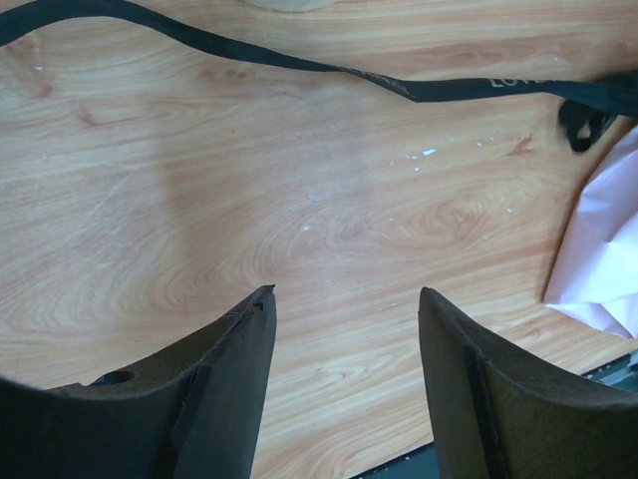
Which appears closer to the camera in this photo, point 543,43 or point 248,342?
point 248,342

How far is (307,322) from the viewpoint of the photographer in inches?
10.36

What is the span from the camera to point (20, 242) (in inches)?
8.27

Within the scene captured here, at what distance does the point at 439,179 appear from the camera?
10.68 inches

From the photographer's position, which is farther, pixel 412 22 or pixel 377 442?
pixel 377 442

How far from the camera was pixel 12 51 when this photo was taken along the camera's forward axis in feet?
0.639

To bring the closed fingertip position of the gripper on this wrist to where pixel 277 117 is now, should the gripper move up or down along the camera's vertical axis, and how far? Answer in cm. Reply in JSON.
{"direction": "up", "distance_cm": 8.4}

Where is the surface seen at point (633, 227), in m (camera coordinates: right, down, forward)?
(0.210, -0.008, 0.271)

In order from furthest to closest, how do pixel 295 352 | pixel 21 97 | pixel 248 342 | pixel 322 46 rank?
pixel 295 352 > pixel 322 46 > pixel 21 97 > pixel 248 342

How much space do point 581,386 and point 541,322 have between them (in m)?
0.294

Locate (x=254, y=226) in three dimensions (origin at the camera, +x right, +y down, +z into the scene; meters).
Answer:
(-0.035, -0.007, 0.242)

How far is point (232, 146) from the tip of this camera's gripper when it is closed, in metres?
0.119

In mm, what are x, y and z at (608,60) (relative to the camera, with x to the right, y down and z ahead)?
(209, -129, 294)

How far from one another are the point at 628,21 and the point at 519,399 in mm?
353

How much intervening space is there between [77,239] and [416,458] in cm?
26.6

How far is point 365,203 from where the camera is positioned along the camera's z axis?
0.849 feet

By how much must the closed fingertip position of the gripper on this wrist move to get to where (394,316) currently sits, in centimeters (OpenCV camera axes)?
(4.1, 3.2, 13.3)

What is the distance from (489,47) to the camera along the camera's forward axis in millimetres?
263

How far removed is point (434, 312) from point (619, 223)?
0.240 meters

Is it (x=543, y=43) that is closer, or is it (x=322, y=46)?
(x=322, y=46)

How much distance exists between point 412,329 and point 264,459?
0.412ft

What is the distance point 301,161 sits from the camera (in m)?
0.242

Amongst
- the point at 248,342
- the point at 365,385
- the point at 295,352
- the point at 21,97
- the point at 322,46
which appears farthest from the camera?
the point at 365,385

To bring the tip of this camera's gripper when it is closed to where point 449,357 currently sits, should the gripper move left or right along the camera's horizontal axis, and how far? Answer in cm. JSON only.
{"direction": "right", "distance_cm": 2.2}

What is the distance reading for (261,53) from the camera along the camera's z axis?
22.5 cm

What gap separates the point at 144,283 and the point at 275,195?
3.27 inches

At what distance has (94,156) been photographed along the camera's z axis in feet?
0.695
